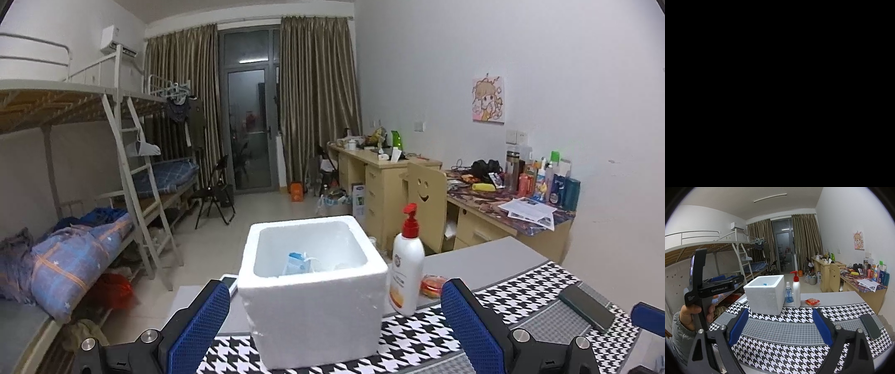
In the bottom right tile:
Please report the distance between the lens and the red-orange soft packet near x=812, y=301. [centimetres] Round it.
About 46 centimetres

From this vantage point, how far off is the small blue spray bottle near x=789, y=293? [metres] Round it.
About 0.51 metres

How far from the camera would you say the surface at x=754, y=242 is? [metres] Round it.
About 3.00 metres

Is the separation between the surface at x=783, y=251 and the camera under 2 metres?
No

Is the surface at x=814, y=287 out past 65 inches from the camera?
Yes

